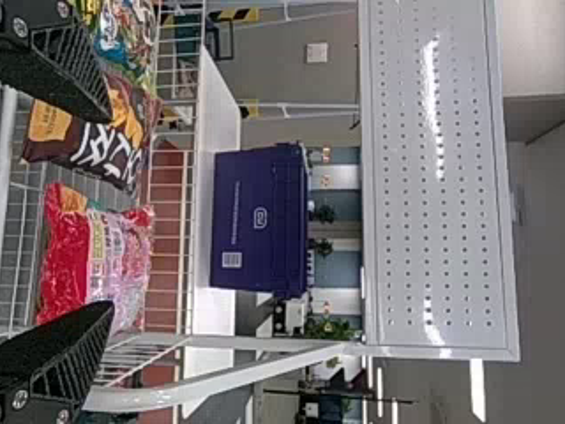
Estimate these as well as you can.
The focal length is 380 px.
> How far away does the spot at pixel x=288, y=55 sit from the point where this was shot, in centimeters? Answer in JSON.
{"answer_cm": 236.7}
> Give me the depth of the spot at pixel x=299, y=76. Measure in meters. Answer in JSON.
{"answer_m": 2.352}
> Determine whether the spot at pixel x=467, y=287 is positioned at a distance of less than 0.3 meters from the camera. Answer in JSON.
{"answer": false}
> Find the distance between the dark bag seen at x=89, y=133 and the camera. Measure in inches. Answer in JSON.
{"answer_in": 14.7}
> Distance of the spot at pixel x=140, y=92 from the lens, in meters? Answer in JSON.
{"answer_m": 0.491}
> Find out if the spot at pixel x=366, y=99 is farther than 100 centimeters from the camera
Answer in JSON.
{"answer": false}
